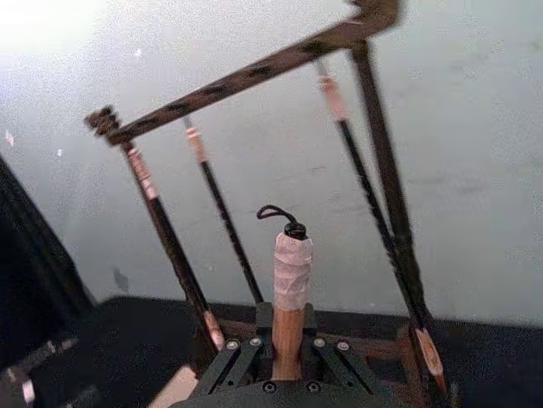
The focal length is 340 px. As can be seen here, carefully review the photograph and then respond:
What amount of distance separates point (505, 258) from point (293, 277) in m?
0.335

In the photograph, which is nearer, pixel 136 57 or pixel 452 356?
pixel 452 356

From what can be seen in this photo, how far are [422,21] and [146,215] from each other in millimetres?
544

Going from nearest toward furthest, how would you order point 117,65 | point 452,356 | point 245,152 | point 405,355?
point 405,355 → point 452,356 → point 245,152 → point 117,65

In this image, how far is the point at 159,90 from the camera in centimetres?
49.2

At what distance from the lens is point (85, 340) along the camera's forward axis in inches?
27.76

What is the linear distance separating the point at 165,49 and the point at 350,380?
46.8 cm

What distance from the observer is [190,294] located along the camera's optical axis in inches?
14.53

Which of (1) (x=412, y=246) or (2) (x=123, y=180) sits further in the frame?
(2) (x=123, y=180)

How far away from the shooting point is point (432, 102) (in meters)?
0.325

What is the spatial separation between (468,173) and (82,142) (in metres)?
0.648

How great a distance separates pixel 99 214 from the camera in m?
0.734

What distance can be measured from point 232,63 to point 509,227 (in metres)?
0.356

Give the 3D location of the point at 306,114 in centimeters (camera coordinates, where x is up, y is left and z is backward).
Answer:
(10.4, -4.1, -39.6)

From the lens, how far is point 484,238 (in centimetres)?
35.6

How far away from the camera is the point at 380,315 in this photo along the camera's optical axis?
463 millimetres

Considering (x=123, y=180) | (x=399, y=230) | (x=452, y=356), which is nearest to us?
(x=399, y=230)

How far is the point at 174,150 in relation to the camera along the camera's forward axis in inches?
20.94

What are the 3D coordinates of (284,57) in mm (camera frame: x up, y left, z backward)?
(92, -8, -213)

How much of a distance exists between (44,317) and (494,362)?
1.014m

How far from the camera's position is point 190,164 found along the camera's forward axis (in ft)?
1.732

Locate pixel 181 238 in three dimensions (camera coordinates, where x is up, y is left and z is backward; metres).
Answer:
(-0.064, 0.167, -0.625)

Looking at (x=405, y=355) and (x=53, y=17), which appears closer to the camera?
(x=405, y=355)
